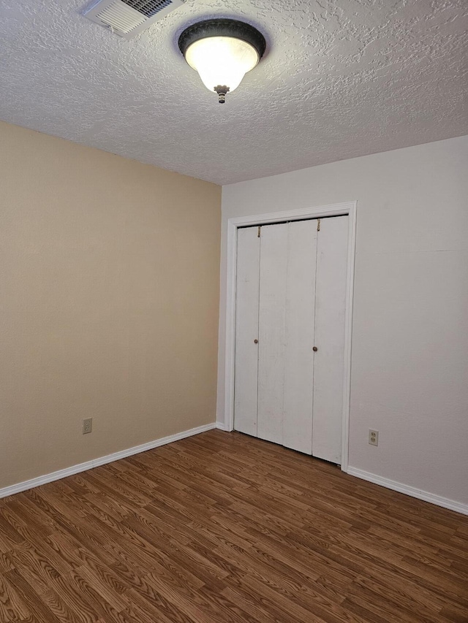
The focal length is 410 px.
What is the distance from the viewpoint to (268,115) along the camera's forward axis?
251 centimetres

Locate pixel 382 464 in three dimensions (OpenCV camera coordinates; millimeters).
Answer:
(1141, 1177, 3139)

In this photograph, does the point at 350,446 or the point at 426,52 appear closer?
the point at 426,52

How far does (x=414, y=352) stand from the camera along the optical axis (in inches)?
117

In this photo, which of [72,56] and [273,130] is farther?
[273,130]

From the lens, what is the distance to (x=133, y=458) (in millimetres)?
3531

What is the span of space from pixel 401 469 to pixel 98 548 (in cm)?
215

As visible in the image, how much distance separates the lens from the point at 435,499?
9.42 ft

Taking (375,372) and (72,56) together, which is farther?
(375,372)

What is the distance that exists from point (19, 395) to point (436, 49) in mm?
3173

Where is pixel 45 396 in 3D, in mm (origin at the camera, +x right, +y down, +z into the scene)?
(-1396, 634, 3020)

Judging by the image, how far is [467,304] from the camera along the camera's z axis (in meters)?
2.74

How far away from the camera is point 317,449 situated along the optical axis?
11.8ft

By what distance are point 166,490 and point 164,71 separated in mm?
2675

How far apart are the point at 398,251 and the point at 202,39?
203 cm

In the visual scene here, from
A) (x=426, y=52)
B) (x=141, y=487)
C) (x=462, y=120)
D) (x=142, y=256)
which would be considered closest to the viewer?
(x=426, y=52)

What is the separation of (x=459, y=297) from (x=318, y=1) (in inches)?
80.5

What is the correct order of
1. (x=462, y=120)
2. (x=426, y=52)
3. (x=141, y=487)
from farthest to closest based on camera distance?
(x=141, y=487) → (x=462, y=120) → (x=426, y=52)

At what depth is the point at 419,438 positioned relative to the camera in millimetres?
2949

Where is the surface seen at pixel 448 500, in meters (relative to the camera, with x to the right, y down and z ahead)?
(1.48, 1.31, 2.82)

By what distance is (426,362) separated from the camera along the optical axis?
2.92m

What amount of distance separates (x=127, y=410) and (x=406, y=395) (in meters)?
2.28

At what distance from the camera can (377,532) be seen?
250cm
